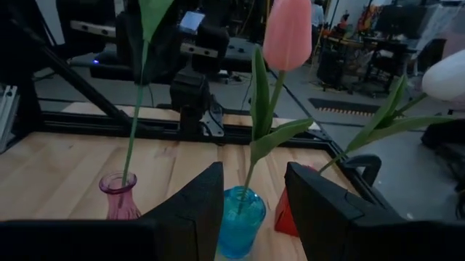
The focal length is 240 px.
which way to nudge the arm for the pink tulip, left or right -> right
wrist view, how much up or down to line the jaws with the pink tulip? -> up: 6.1 centimeters
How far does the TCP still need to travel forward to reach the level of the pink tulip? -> 4.0 centimeters
